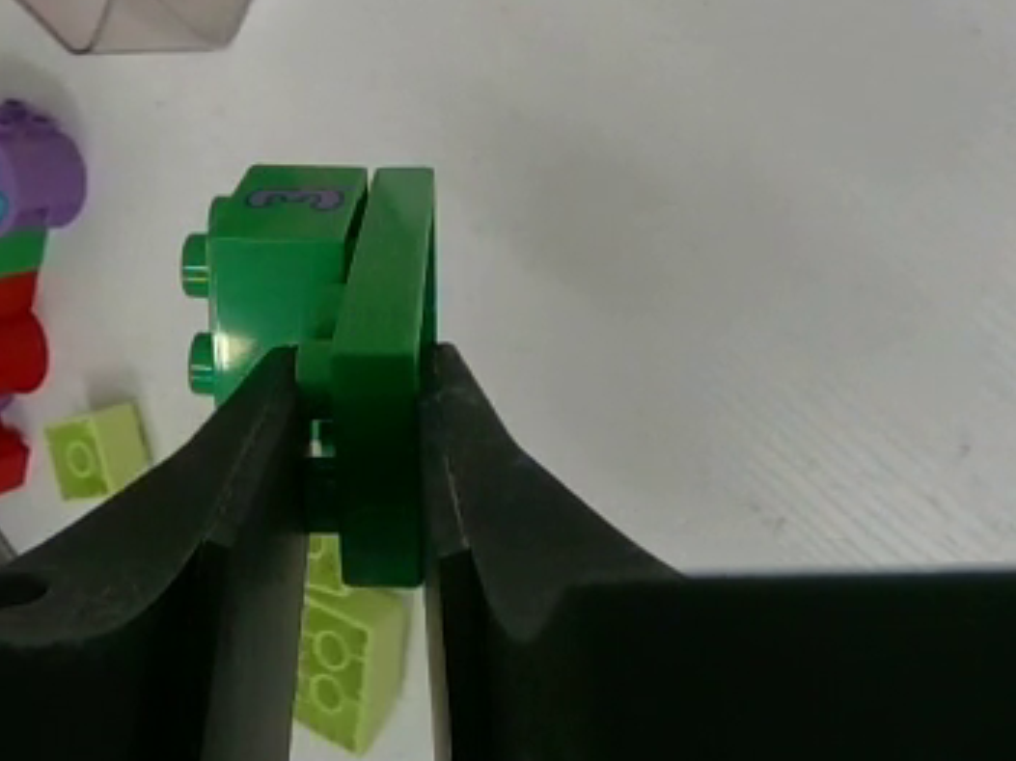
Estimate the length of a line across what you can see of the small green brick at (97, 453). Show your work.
Physical size: about 3.5 cm
Edge pixels: (56, 466), (145, 440)
Size in the image = sqrt((145 - 56)^2 + (466 - 440)^2) = 93 px
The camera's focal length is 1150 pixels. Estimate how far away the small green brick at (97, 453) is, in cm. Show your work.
Distance from the camera = focal length * physical size / size in the image = 1150 * 3.5 / 93 = 43.3 cm
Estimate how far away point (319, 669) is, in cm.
36.7
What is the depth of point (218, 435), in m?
0.109
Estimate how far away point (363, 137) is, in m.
0.356
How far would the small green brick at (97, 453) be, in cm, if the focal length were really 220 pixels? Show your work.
Distance from the camera = focal length * physical size / size in the image = 220 * 3.5 / 93 = 8.3 cm
